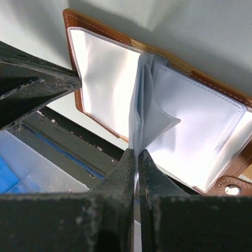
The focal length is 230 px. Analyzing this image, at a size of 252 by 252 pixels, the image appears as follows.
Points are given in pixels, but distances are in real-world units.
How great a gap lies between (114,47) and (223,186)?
126 millimetres

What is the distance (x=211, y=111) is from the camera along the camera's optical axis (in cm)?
12.7

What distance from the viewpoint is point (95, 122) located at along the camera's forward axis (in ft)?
0.78

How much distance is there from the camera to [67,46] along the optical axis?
0.624ft

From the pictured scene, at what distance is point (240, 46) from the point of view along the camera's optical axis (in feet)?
0.36

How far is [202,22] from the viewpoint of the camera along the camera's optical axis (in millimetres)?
113

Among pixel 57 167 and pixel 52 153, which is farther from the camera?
pixel 57 167

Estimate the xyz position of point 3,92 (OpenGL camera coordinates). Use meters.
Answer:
(-0.089, 0.025, -0.170)

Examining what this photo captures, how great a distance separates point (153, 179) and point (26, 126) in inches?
12.56

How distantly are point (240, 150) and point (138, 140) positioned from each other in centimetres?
6.3

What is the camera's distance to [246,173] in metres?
0.15

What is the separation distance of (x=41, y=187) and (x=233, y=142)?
20.89 inches

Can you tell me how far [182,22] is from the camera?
0.12m

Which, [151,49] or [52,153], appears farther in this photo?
[52,153]

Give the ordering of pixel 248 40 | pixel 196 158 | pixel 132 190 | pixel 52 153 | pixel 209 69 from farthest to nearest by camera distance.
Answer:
pixel 52 153 → pixel 196 158 → pixel 209 69 → pixel 248 40 → pixel 132 190

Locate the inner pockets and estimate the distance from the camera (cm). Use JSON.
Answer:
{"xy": [200, 131], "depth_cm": 14.0}

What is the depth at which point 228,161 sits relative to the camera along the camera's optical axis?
14.4cm

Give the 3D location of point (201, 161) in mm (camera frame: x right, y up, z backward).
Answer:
(54, -26, -158)
